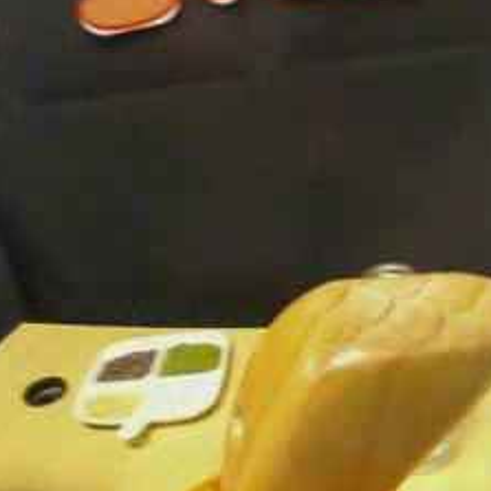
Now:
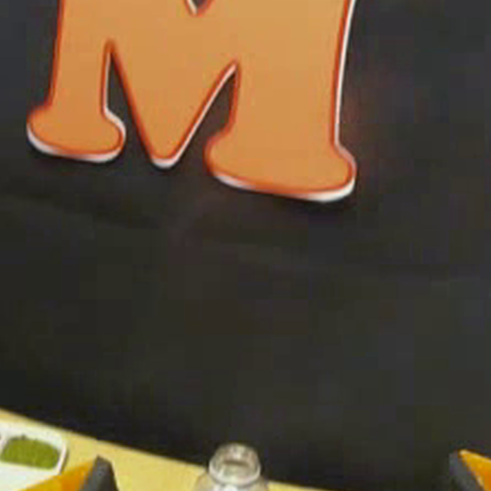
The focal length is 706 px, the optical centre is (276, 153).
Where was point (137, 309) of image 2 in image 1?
[262, 168]
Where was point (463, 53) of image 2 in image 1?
out of view
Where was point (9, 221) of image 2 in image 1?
[104, 121]
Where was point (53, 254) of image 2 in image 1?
[159, 139]
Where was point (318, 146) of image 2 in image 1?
out of view
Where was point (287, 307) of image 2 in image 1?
[413, 116]
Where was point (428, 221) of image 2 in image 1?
out of view
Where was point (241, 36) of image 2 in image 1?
out of view
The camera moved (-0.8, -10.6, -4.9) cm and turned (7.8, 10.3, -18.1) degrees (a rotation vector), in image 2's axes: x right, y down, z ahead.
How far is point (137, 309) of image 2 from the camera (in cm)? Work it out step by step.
In image 1: (262, 168)
Lens distortion: too large to triangulate
Depth ≈ 74.7 cm
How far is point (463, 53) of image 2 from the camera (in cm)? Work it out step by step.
In image 1: out of view, so can't triangulate
Depth ≈ 62.3 cm
